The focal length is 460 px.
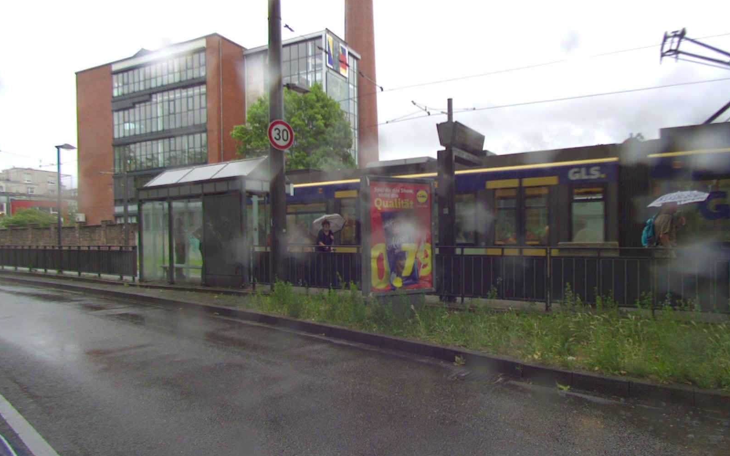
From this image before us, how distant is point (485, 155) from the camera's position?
406 inches

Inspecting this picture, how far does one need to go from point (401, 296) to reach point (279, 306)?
2747 mm

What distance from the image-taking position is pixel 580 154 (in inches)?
369

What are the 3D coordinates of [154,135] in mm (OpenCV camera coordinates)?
(-19001, -8062, 41732)

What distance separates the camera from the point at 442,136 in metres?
8.23

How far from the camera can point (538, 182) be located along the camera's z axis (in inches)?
378

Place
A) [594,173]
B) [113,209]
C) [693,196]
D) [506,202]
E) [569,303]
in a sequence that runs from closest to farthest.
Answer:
1. [569,303]
2. [693,196]
3. [594,173]
4. [506,202]
5. [113,209]

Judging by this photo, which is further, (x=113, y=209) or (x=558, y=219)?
(x=113, y=209)

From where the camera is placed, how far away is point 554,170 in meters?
9.44

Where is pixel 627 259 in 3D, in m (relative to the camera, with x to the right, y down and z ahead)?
(3.84, 0.45, 6.55)

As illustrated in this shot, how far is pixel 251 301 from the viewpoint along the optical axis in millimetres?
8792

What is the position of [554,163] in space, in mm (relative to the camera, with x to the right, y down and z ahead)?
(3988, -1319, 9474)

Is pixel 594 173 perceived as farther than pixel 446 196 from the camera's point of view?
Yes

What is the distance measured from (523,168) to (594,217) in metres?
1.77

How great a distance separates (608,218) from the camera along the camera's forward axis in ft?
29.3

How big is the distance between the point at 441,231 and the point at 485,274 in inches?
42.5

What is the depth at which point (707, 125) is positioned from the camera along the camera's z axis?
8.39 meters

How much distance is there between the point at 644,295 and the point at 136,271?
40.5ft

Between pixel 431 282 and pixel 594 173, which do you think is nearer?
pixel 431 282

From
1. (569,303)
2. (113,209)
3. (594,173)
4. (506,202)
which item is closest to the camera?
(569,303)

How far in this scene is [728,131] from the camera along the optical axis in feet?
26.8

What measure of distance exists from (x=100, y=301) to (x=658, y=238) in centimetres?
1304

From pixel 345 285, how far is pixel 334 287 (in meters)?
0.25
